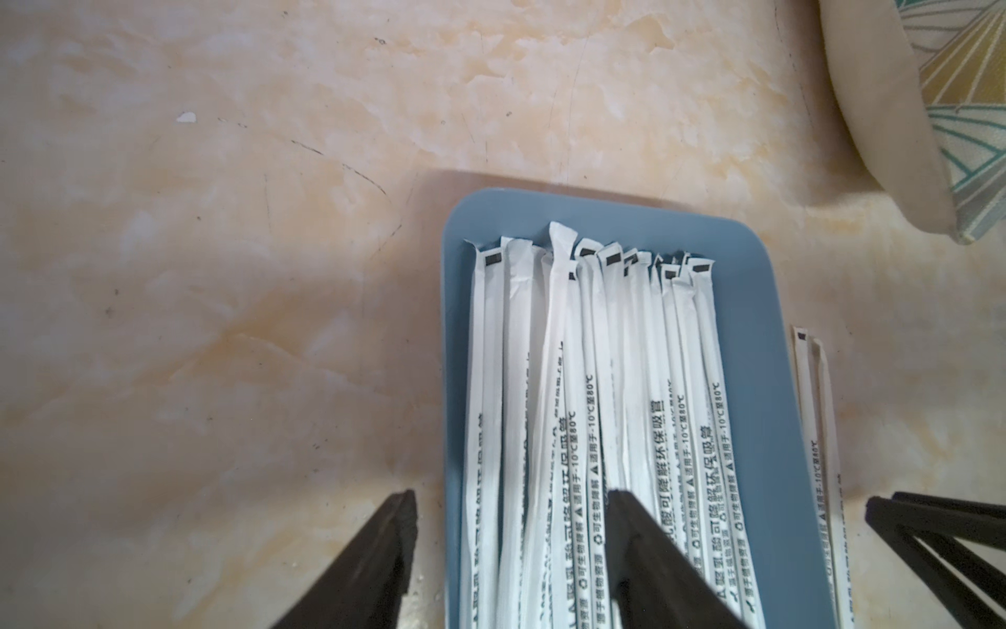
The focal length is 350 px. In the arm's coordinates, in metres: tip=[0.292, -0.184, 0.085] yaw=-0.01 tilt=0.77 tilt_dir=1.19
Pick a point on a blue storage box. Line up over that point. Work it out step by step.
Blue storage box: at (494, 213)
Going straight down, the gripper lands at: (458, 469)
Offset right in the picture ≈ 0.010 m
Offset up in the picture ≈ 0.107 m
Picture right, in the arm's axes = (cos(yaw), sin(yaw)) = (cos(-0.01), sin(-0.01)) = (1.000, -0.010)
Picture up, in the arm's axes = (-sin(yaw), cos(yaw)) = (0.010, 1.000)
Move = offset right * picture right + offset up * picture up = 0.010 * (1.000, -0.010) + 0.107 * (0.010, 1.000) = (0.011, 0.107) m
Goal = tip + move = (0.292, -0.184) + (0.011, 0.107) = (0.303, -0.077) m
Length of the move = sqrt(0.011^2 + 0.107^2) = 0.108 m
Lined up to begin with (within 0.02 m)? 0.108 >= 0.02, so no
